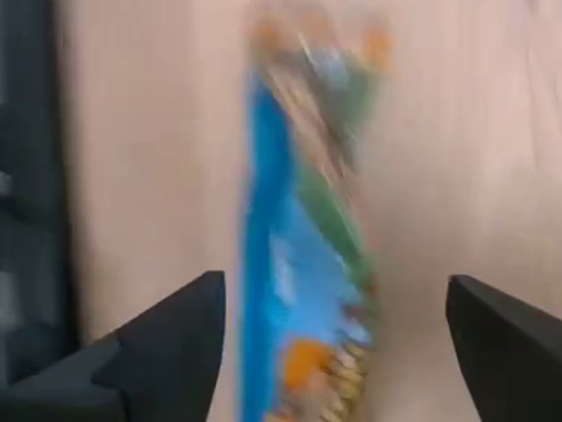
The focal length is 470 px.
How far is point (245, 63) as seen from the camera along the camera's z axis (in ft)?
0.456

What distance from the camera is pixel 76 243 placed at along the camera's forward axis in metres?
0.158

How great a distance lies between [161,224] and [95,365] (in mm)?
88

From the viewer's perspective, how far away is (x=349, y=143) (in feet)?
0.423

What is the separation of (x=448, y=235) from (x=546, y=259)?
24 millimetres

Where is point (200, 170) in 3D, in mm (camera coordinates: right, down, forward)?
(-24, -12, 144)

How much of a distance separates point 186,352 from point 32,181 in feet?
0.361

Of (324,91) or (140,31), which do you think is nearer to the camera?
(324,91)

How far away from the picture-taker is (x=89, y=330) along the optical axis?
0.157 meters

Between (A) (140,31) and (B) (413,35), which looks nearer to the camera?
(B) (413,35)

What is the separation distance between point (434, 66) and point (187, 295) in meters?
0.086

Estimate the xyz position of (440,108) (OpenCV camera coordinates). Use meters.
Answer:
(0.042, -0.027, 0.123)

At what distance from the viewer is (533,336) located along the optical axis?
0.072 metres

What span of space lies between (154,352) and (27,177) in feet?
0.383

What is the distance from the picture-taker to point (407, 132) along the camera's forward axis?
4.94 inches

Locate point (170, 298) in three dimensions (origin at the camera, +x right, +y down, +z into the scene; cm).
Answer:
(-2.0, 1.6, 8.6)

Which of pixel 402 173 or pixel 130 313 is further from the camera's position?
pixel 130 313

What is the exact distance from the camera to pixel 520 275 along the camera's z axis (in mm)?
118

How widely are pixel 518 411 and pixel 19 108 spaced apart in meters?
0.164

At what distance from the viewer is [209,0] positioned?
142mm

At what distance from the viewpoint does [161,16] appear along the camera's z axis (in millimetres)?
147
